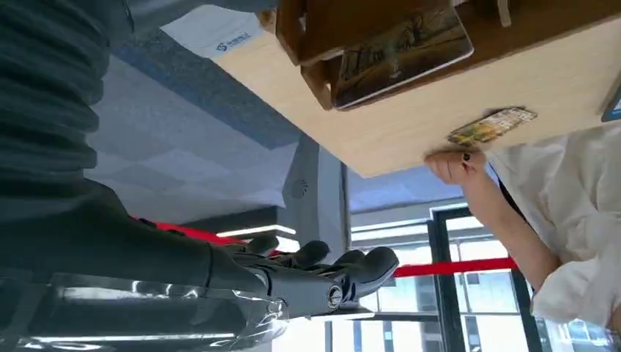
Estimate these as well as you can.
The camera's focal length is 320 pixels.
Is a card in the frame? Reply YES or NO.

YES

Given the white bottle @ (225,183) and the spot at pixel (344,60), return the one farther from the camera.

White bottle not found

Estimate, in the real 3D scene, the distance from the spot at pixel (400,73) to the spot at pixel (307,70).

Approx. 0.078 m

